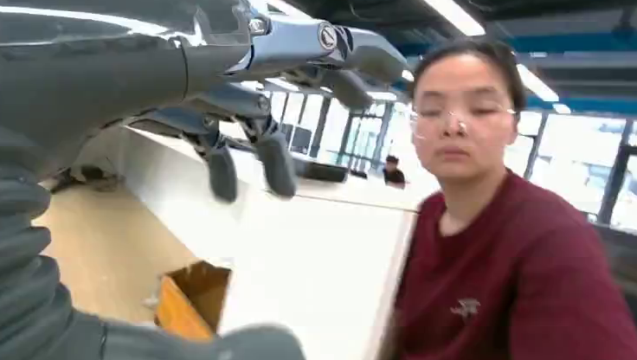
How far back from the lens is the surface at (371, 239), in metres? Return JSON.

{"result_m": 0.353}

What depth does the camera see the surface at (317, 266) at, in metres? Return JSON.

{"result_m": 0.326}

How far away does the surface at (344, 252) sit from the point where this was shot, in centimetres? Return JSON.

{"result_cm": 33.9}

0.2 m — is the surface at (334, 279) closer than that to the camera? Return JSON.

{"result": false}

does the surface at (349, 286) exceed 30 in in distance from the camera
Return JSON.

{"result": false}

